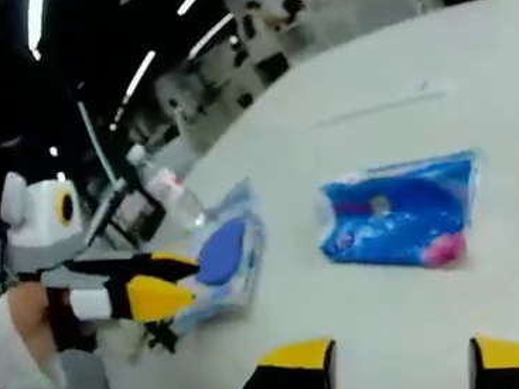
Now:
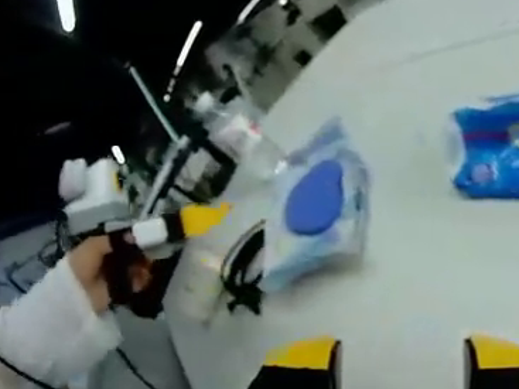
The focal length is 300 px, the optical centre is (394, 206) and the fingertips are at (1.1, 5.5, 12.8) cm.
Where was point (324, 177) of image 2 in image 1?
[229, 234]
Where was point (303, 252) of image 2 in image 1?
[206, 300]
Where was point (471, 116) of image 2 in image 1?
[339, 190]
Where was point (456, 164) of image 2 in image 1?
[325, 232]
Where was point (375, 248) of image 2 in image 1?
[262, 300]
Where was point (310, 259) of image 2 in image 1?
[211, 307]
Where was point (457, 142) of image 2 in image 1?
[327, 212]
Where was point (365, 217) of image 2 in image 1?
[256, 273]
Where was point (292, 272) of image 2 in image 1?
[196, 317]
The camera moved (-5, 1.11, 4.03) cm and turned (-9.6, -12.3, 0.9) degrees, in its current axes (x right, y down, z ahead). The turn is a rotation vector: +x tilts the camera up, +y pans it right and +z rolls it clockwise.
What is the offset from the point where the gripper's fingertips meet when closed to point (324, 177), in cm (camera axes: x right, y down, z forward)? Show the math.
Same point in image 1: (229, 234)
Lens distortion: too large to triangulate
Estimated depth ≈ 32.9 cm
Right of the camera ≈ -7.9 cm
Down from the camera ≈ -3.2 cm
From the fingertips = (right, down, depth) - fingertips = (-7.9, -3.2, 32.9) - (1.1, 5.5, 12.8) = (-9.0, -8.7, 20.1) cm
If I closed now, would that point be between the fingertips? no
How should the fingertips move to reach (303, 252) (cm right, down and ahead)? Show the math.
Same point in image 1: (206, 300)
Lens distortion: too large to triangulate
Estimated depth ≈ 24.5 cm
Right of the camera ≈ -7.8 cm
Down from the camera ≈ 3.9 cm
From the fingertips = (right, down, depth) - fingertips = (-7.8, 3.9, 24.5) - (1.1, 5.5, 12.8) = (-8.9, -1.6, 11.7) cm
If I closed now, would that point be between the fingertips? no
